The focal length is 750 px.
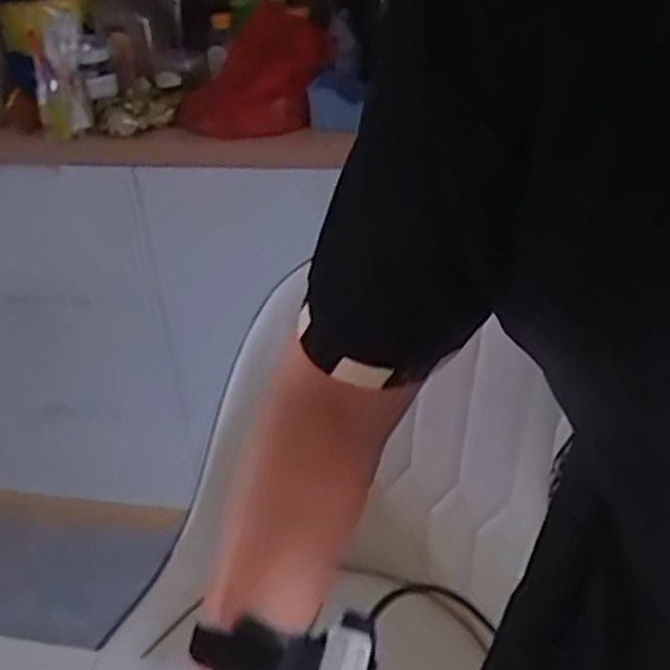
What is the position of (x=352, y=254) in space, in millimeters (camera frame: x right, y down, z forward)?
(9, -39, 370)

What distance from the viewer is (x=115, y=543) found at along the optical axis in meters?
1.797

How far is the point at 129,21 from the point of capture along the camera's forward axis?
124.9cm

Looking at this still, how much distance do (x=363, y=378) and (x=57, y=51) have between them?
0.958 meters

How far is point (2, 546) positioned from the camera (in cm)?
166.0

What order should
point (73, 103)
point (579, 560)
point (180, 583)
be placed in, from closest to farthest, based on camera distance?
point (579, 560)
point (180, 583)
point (73, 103)

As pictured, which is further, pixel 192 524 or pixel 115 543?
pixel 115 543

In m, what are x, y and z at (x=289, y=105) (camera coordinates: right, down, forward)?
(-0.073, -0.370, 1.208)

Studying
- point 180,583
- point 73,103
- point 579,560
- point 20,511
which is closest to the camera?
point 579,560

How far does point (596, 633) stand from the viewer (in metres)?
0.563

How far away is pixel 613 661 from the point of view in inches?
21.85

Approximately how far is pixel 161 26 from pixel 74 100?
0.820 ft

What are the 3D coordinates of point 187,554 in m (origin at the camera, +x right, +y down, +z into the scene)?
(-0.188, 0.279, 0.955)

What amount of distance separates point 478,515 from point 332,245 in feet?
1.850

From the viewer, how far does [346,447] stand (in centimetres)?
42.5

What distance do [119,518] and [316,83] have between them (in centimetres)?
116.7

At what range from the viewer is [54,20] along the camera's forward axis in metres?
1.166

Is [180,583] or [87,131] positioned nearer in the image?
[180,583]

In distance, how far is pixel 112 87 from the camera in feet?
4.236

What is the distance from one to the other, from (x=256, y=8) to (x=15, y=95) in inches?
17.75

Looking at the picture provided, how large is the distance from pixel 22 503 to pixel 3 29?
3.250 ft

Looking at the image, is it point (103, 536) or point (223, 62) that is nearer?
point (223, 62)

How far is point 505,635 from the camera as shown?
26.15 inches
